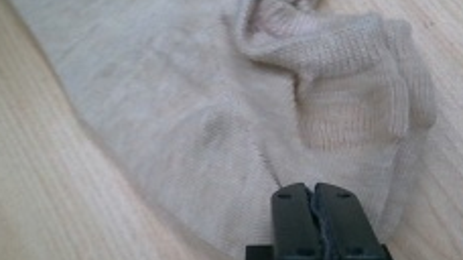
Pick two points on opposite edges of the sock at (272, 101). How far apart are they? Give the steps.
Actual size ≈ 11.3 cm
Edges: (70, 101), (435, 101)
Size in the image = 435 - 70 = 365 px
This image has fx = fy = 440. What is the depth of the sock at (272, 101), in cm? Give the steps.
Distance = focal length × actual size / size in the image = 440 × 11.3 / 365 = 13.6 cm
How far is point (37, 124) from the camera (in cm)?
14.2
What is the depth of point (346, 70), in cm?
12.3
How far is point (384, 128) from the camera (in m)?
0.11
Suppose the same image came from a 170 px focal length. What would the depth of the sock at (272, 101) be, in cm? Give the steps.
Distance = focal length × actual size / size in the image = 170 × 11.3 / 365 = 5.3 cm
